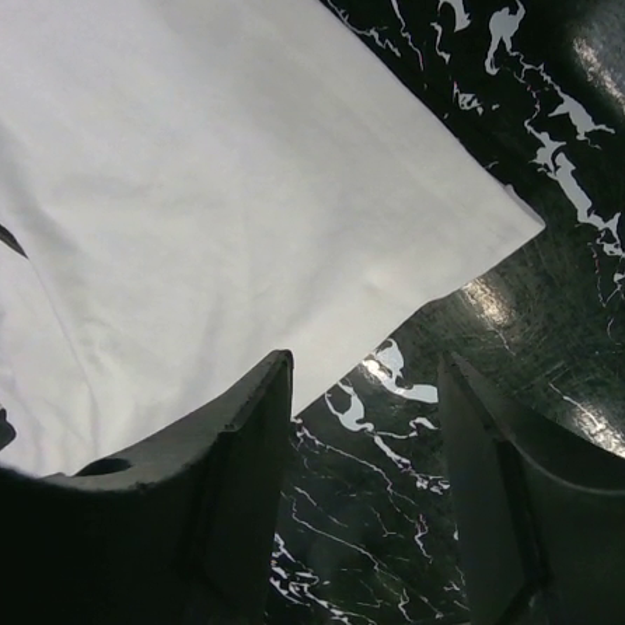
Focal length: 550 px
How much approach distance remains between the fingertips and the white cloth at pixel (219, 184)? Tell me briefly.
0.106 metres in the pointing direction.
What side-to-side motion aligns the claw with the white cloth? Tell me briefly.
Close to 0.062 metres left.
